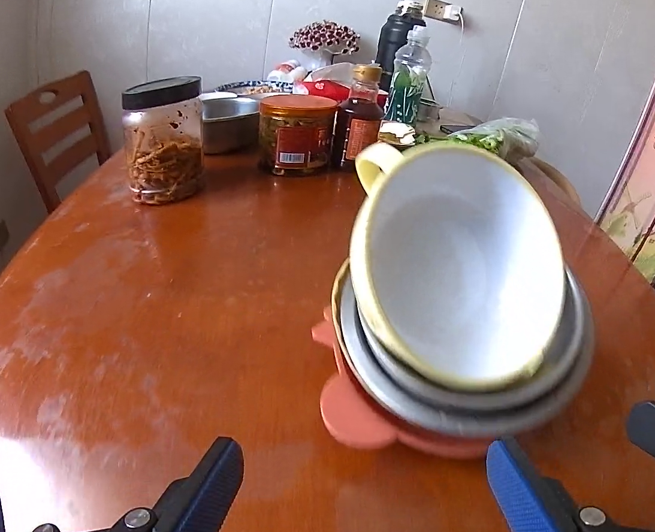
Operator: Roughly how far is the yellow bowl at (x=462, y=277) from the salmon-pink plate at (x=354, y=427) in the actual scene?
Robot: Just about 9.5 cm.
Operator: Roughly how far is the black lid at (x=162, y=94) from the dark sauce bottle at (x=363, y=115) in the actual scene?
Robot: Just about 25.0 cm.
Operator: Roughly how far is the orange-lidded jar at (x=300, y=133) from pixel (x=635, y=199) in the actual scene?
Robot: Just about 185.3 cm.
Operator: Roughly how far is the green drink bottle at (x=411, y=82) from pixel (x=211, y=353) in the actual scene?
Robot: Just about 60.6 cm.
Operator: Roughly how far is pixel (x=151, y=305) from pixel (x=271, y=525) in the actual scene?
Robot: Just about 19.1 cm.
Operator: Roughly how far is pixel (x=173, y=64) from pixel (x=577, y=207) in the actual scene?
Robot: Just about 120.7 cm.
